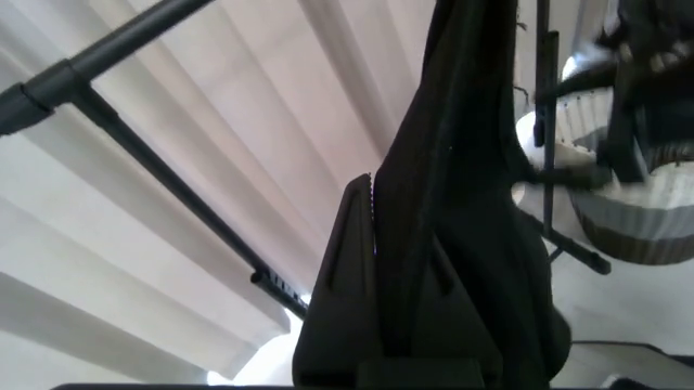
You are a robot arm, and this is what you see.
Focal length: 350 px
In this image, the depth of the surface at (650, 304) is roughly 94.9 cm.
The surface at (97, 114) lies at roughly 38.0 cm from the camera.
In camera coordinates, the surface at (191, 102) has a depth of 85.3 cm.
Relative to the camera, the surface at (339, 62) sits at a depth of 100.6 cm.
